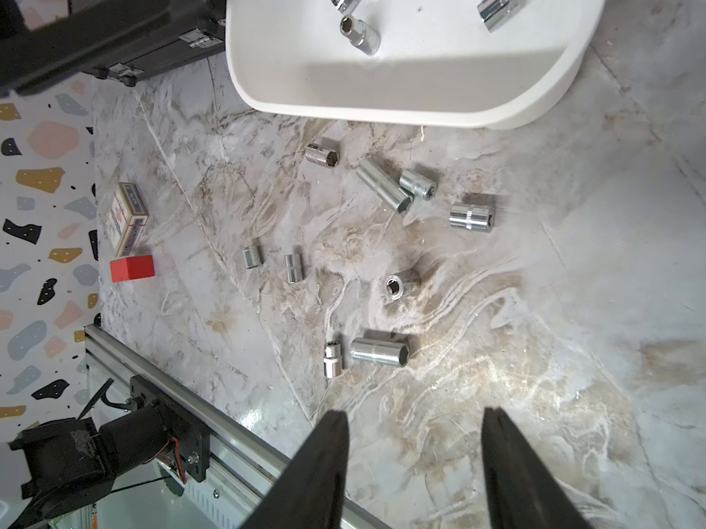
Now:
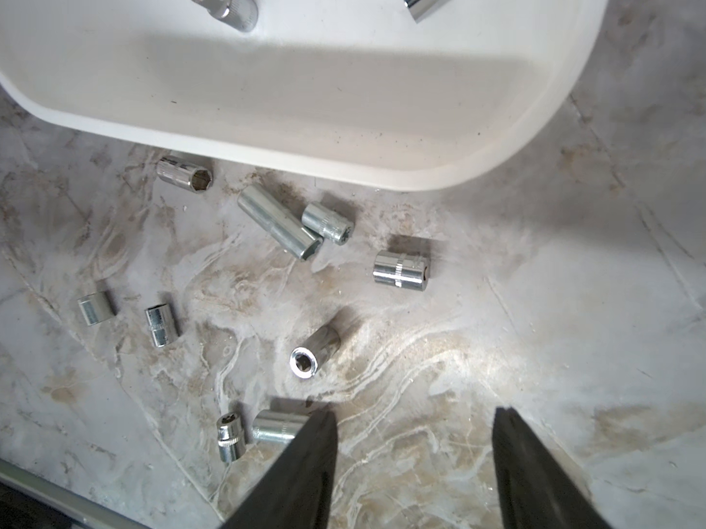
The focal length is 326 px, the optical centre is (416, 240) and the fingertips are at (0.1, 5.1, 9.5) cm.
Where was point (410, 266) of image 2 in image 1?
[478, 212]
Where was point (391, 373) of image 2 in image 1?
[459, 308]
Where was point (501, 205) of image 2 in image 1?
[555, 164]
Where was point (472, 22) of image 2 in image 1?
[532, 27]
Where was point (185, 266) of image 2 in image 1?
[313, 225]
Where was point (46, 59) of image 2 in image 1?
[257, 77]
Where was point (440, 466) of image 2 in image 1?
[498, 394]
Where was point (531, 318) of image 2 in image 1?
[580, 258]
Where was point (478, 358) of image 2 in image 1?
[533, 294]
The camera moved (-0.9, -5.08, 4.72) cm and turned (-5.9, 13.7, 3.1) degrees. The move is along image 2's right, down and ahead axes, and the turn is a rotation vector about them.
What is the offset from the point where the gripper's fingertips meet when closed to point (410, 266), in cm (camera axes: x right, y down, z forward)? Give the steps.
Match in image 1: (478, 212)
Lens distortion: small
With the camera's turn undone = (478, 212) rotated by (5.9, -13.7, -3.1) degrees = (397, 177)
Parallax in y = 177 - 266 = -89 px
Pixels from centre = 177 - 240 = -63 px
Depth = (focal length * move down - pixels from centre * move ahead) / parallax = (326 * (-5.08) - (-63) * 4.72) / (-89) = (-1656.08 - (-297.36)) / (-89) = -1358.72 / (-89) = 15.3 cm
Right of the camera = (x - centre x) * depth / focal length = (410 - 416) * 15.3 / 326 = -0.3 cm
Down from the camera = (y - centre y) * depth / focal length = (266 - 240) * 15.3 / 326 = 1.2 cm
Offset = (right, down, depth) - fingertips = (-0.3, 1.2, 15.3) - (0.1, 5.1, 9.5) = (-0.4, -3.9, 5.8) cm
If I closed now, would that point be between the fingertips? no
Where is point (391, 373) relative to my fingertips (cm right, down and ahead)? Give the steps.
Match in image 1: (459, 308)
Lens distortion: small
With the camera's turn undone = (459, 308) rotated by (5.9, -13.7, -3.1) degrees = (383, 273)
Parallax in y = 273 - 373 = -100 px
Pixels from centre = 273 - 240 = 33 px
Depth = (focal length * move down - pixels from centre * move ahead) / parallax = (326 * (-5.08) - 33 * 4.72) / (-100) = (-1656.08 - 155.76) / (-100) = -1811.84 / (-100) = 18.1 cm
Right of the camera ≈ -1.4 cm
Down from the camera ≈ 6.9 cm
Offset = (right, down, depth) - fingertips = (-1.4, 6.9, 18.1) - (0.1, 5.1, 9.5) = (-1.5, 1.8, 8.6) cm
If I closed now, would that point be between the fingertips? no
